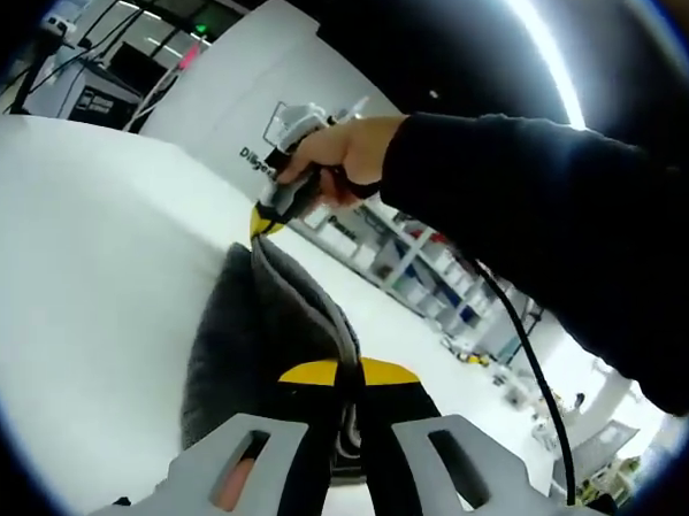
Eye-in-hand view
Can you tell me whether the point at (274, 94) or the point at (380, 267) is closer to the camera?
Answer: the point at (274, 94)
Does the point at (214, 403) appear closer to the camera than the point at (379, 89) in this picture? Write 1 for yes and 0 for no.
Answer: 1
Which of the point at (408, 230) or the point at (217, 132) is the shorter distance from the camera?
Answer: the point at (217, 132)
